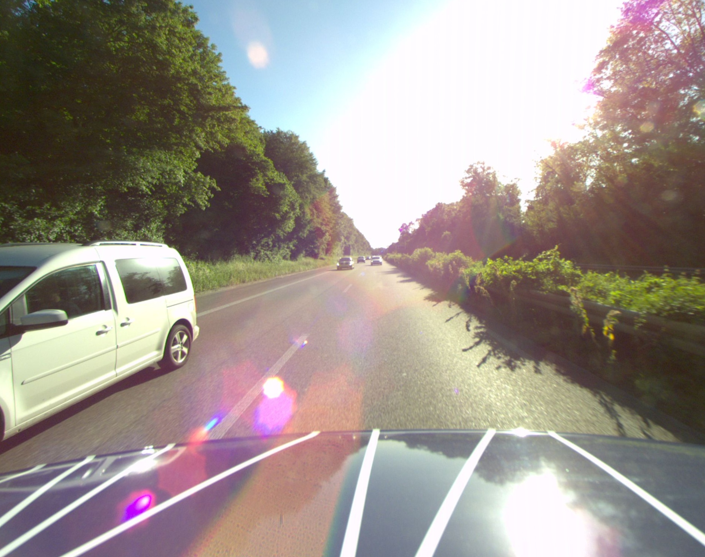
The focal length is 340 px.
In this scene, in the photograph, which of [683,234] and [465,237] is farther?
[465,237]

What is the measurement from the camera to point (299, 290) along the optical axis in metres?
17.1

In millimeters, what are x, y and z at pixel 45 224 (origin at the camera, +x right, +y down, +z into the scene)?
(-10960, -1997, 13065)

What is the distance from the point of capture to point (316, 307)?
11344 mm

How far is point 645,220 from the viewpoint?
76.7 ft

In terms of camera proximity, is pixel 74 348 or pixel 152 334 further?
pixel 152 334

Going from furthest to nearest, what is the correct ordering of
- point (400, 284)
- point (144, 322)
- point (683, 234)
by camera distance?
point (683, 234)
point (400, 284)
point (144, 322)

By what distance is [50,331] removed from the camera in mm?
3164

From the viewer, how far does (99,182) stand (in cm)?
1570

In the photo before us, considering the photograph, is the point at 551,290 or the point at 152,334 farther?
the point at 551,290

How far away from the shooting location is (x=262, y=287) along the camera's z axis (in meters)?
19.8

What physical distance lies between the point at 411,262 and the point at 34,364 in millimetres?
26084

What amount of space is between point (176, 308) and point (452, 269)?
422 inches

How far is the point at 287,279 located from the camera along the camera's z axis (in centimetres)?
2521

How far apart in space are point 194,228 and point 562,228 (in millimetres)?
34427

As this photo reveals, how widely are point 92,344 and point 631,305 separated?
6.72 m

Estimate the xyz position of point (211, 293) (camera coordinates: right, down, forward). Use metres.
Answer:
(-6.76, 0.67, 17.23)

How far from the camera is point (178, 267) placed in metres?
5.53

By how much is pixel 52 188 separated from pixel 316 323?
1436 centimetres

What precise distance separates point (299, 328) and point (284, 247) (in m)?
33.7

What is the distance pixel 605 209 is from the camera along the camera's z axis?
27.0m

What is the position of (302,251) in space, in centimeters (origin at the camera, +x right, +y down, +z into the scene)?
(-747, -427, 5390)

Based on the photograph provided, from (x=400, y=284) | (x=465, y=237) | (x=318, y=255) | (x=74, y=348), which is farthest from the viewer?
(x=465, y=237)
